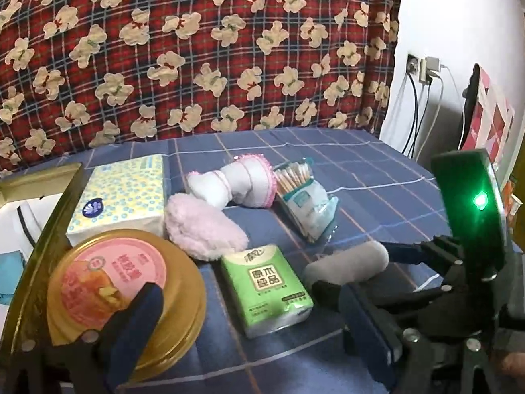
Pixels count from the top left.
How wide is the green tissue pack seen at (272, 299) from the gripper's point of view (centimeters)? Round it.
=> 5 cm
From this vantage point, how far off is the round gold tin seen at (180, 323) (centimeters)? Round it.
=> 12 cm
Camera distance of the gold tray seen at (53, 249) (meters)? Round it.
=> 0.17 m
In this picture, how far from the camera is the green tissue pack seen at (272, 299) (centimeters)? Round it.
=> 16 cm
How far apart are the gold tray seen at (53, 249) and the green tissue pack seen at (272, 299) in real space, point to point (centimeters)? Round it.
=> 20 cm
